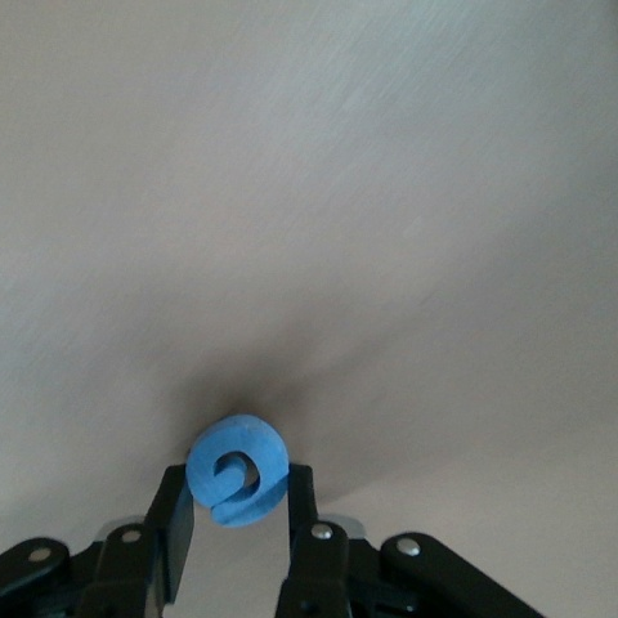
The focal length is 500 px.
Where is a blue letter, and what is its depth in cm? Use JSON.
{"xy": [238, 470], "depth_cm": 14.6}
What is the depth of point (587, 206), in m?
0.152
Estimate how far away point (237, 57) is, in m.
0.143
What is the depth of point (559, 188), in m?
0.150
